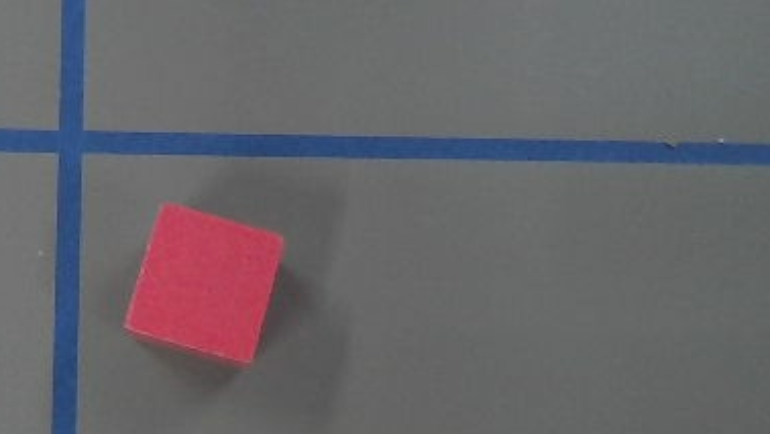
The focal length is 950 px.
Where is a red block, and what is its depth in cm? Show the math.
Position in the image: (210, 267)
Opposite edges: (187, 348), (223, 219)
Size in the image = √((223 - 187)² + (348 - 219)²) = 134 px
Physical size ≈ 5.1 cm
Depth = focal length · physical size / size in the image = 950 · 5.1 / 134 = 36.2 cm
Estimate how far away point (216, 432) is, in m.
0.402
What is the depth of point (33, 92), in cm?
40.9
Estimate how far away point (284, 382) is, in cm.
40.7
